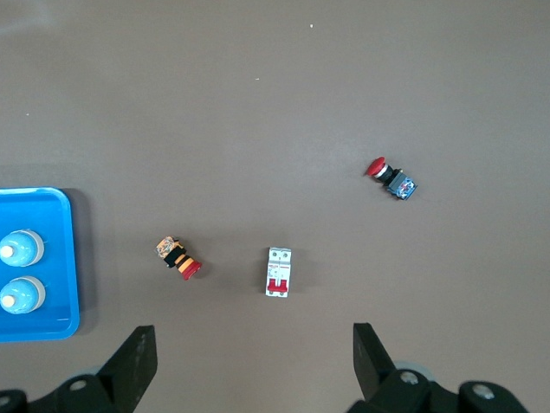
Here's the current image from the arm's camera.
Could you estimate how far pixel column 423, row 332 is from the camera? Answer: approx. 59.2 centimetres
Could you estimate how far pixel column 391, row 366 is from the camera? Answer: approx. 11.5 centimetres
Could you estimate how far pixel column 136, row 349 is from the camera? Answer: approx. 12.7 centimetres
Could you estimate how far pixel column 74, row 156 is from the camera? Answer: approx. 58.4 centimetres
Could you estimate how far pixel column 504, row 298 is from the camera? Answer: approx. 58.7 centimetres
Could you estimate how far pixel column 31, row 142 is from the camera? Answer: approx. 58.4 centimetres
